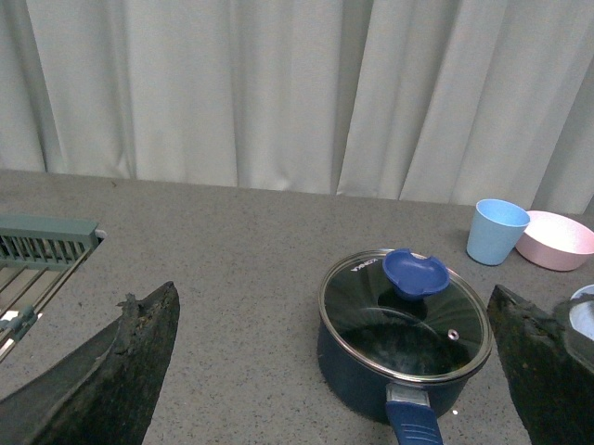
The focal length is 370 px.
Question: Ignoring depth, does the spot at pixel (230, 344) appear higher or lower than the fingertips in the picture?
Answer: Lower.

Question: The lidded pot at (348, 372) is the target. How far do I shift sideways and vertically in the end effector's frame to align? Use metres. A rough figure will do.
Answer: Right 0.04 metres, down 0.21 metres.

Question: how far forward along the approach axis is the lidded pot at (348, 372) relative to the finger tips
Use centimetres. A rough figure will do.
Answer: 14 centimetres.

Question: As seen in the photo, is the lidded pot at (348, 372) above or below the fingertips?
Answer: Below.

